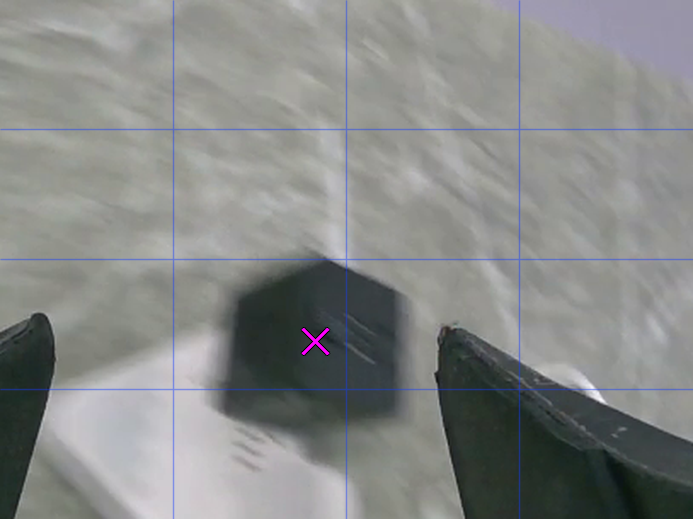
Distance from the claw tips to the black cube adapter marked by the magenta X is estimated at 11 cm.
